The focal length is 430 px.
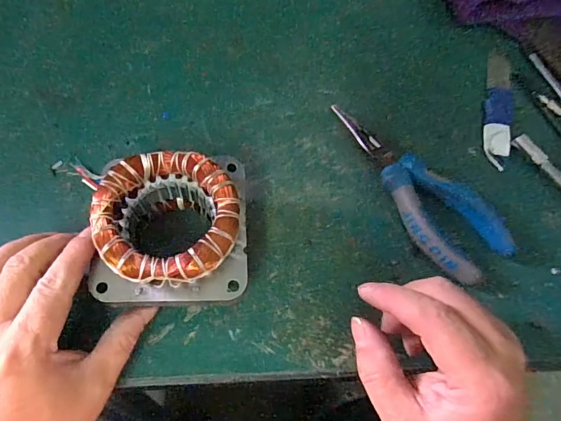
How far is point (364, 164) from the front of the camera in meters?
0.330

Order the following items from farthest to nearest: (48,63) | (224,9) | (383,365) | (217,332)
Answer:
(224,9)
(48,63)
(217,332)
(383,365)

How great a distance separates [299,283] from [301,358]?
0.154 ft

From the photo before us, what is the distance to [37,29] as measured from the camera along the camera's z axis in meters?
0.359

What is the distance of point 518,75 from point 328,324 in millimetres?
268

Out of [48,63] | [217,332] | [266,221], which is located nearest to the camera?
[217,332]

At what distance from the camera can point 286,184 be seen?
0.323 meters

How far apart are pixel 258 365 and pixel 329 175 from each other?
14.5 cm

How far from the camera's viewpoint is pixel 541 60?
15.03 inches

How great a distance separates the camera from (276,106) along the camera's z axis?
34.9 centimetres

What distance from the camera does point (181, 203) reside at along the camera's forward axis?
29.6 cm

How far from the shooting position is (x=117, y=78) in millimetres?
350

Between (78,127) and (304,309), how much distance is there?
225mm

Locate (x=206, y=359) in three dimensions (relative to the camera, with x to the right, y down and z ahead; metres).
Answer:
(-0.047, 0.093, 0.268)

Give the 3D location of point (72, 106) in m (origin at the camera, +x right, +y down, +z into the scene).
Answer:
(-0.172, -0.086, 0.336)

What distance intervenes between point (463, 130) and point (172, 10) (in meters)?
0.271

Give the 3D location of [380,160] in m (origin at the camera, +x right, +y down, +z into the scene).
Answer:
(0.072, -0.037, 0.325)

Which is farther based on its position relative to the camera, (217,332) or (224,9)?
(224,9)

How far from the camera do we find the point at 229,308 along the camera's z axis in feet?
0.925

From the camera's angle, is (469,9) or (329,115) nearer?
(329,115)

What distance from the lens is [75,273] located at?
0.223 m

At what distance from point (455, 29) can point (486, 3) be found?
3.9cm
